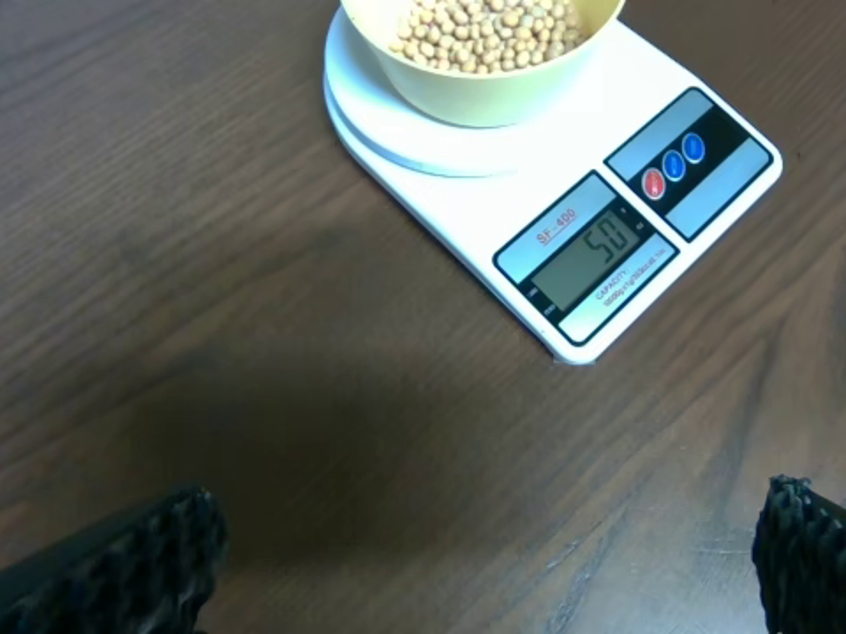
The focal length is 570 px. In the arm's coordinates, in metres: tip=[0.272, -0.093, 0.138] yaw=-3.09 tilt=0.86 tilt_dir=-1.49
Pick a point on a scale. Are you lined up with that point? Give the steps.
Scale: pixel (649, 194)
Where the gripper would land if it went straight down: (501, 543)
Gap right in the picture: about 0.068 m
Gap up in the picture: about 0.150 m
Picture right, in the arm's axes = (cos(yaw), sin(yaw)) = (cos(-3.09), sin(-3.09)) = (-0.999, -0.052)
Picture up, in the arm's axes = (-sin(yaw), cos(yaw)) = (0.052, -0.999)
Move = gap right * picture right + gap up * picture up = 0.068 * (-0.999, -0.052) + 0.150 * (0.052, -0.999) = (-0.060, -0.153) m
Goal = tip + move = (0.272, -0.093) + (-0.060, -0.153) = (0.212, -0.246) m
Length of the move = sqrt((-0.060)^2 + (-0.153)^2) = 0.164 m
Lined up (within 0.02 m)? 0.164 >= 0.02, so no
